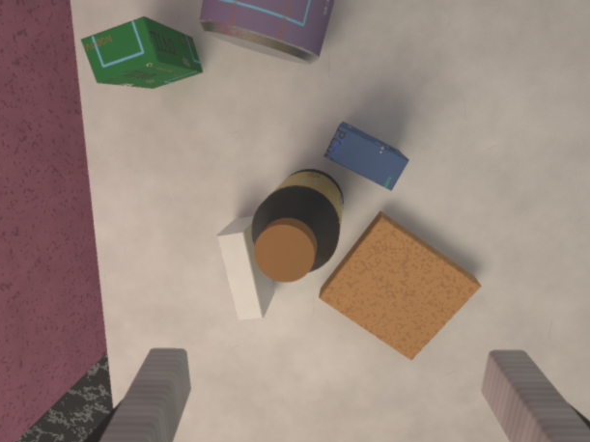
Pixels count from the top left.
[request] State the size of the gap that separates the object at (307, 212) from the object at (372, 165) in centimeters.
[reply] 2
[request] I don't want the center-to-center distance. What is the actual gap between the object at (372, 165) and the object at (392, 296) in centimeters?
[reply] 3
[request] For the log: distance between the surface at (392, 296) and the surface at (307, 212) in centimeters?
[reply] 12
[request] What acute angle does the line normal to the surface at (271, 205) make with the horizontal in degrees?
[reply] 28
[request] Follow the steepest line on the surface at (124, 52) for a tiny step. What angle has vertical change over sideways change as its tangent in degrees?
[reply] 0
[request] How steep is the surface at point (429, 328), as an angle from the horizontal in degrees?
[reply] 0
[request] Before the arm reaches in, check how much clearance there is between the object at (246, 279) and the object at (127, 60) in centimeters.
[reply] 11
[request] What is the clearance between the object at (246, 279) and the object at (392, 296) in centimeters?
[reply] 4
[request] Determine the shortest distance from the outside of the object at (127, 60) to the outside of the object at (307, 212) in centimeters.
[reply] 10
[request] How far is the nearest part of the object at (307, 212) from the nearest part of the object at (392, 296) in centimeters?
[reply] 2
